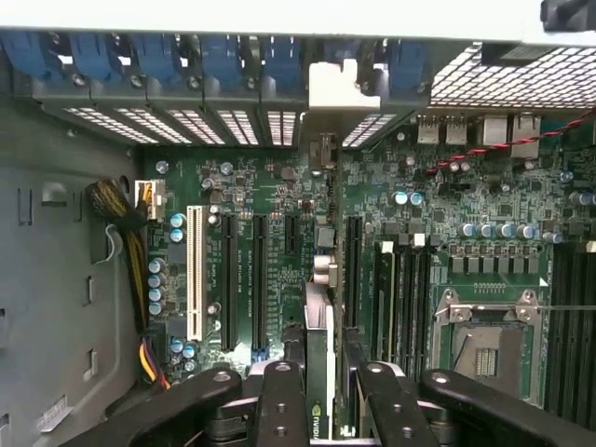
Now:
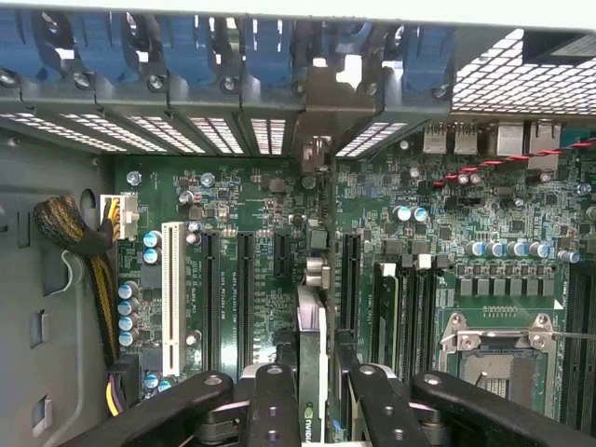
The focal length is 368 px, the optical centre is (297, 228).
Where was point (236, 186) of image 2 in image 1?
[251, 174]
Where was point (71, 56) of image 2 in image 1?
[128, 62]
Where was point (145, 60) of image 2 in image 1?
[186, 65]
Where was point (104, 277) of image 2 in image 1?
[137, 253]
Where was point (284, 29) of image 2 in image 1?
[295, 40]
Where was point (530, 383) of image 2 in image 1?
[517, 353]
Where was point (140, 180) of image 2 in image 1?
[167, 168]
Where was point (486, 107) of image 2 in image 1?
[471, 102]
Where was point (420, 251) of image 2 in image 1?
[415, 232]
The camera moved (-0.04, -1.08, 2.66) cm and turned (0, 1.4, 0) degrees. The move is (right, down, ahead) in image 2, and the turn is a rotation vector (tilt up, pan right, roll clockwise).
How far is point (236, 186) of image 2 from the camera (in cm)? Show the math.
In image 1: (251, 174)
Lens distortion: small
With the camera's turn undone = (251, 174) rotated by (0, -1.4, 0) degrees = (242, 174)
Disparity in y = 174 - 186 = -12 px
Pixels from centre = 174 - 228 = -54 px
Depth = (focal length · move down - pixels from centre · move ahead) / disparity = (368 · (-1.08) - (-54) · 2.66) / (-12) = (-397.44 - (-143.64)) / (-12) = -253.8 / (-12) = 21.2 cm
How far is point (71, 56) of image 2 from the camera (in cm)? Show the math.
In image 1: (128, 62)
Lens distortion: small
With the camera's turn undone = (128, 62) rotated by (0, -1.4, 0) degrees = (117, 60)
Disparity in x = 117 - 71 = 46 px
Pixels from centre = 117 - 297 = -180 px
Depth = (focal length · move right - pixels from centre · move ahead) / disparity = (368 · (-0.04) - (-180) · 2.66) / 46 = (-14.72 - (-478.8)) / 46 = 464.08 / 46 = 10.1 cm
